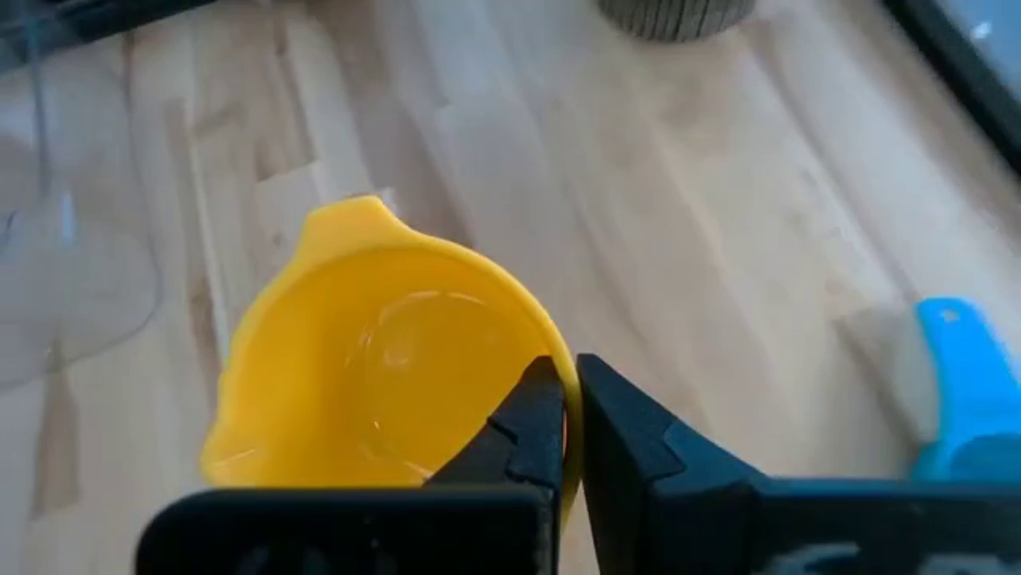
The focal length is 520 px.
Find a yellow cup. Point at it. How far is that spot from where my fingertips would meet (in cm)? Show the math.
Where the fingertips would meet: pixel (570, 379), depth ≈ 10.9 cm
Yellow cup: pixel (391, 336), depth ≈ 12.7 cm
Ahead = object depth - fingertip depth = 12.7 - 10.9 = 1.8 cm
Right of the fingertips ≈ -4.2 cm
Down from the fingertips ≈ -0.7 cm
Total distance = sqrt(ahead^2 + right^2 + down^2) = sqrt(1.8^2 + (-4.2)^2 + (-0.7)^2) = 4.6 cm
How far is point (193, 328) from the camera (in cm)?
33.3
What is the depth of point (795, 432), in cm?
28.2
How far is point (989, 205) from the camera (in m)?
0.310
